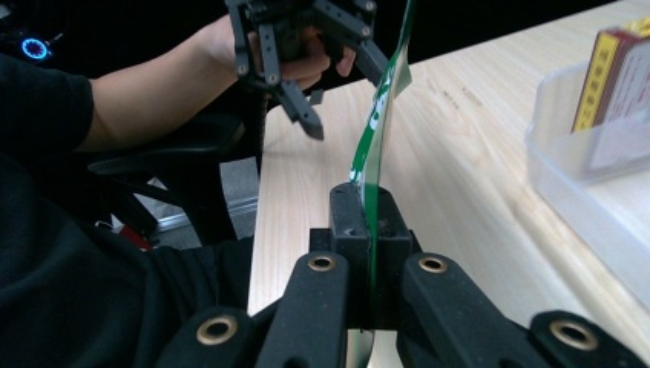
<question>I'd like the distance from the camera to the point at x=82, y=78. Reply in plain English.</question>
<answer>From where the picture was taken, the point at x=82, y=78 is about 16.0 in away.</answer>
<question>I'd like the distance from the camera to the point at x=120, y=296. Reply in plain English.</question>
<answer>From where the picture was taken, the point at x=120, y=296 is about 12.0 in away.</answer>
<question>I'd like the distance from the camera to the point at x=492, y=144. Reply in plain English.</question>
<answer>From where the picture was taken, the point at x=492, y=144 is about 13.9 in away.</answer>
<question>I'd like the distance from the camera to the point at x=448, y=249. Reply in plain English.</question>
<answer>From where the picture was taken, the point at x=448, y=249 is about 10.9 in away.</answer>
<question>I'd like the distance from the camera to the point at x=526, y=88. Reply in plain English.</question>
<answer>From where the picture was taken, the point at x=526, y=88 is about 16.1 in away.</answer>
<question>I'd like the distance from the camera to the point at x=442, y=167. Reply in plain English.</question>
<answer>From where the picture was taken, the point at x=442, y=167 is about 13.7 in away.</answer>
